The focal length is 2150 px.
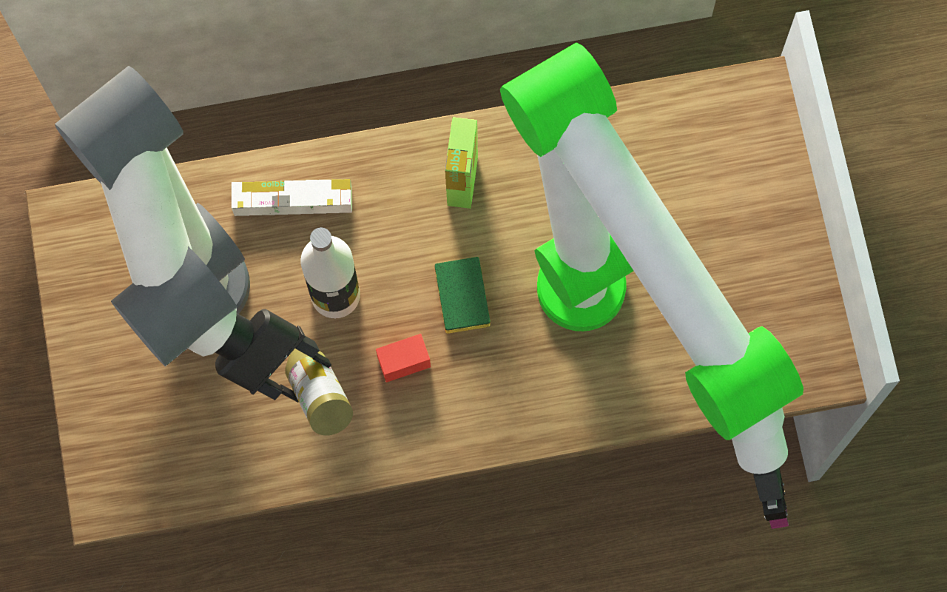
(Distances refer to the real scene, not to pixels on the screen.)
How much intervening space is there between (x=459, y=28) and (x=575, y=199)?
3.615 feet

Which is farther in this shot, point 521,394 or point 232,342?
point 521,394

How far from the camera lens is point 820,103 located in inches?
127.36

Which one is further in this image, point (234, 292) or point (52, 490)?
point (52, 490)

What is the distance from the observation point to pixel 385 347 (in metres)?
3.240

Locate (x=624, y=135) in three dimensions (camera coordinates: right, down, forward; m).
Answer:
(0.236, -0.253, 3.382)

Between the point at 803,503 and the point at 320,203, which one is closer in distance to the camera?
the point at 320,203

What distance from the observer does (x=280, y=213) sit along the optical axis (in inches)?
131.69

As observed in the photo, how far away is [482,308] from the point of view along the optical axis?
10.771ft

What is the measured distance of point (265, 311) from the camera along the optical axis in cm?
283.2

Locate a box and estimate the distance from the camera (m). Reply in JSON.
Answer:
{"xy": [462, 162], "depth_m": 3.188}

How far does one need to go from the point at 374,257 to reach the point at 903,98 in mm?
1258

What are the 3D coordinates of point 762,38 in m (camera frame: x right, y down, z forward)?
(0.551, -0.492, 4.108)

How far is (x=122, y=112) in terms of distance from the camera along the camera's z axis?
8.784 ft

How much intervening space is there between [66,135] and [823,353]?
1.240 m

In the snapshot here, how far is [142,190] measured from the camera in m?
2.703

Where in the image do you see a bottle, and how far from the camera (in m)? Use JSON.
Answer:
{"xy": [318, 394], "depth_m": 2.856}

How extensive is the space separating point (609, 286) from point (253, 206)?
56.0 cm

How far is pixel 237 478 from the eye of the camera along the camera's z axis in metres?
3.242
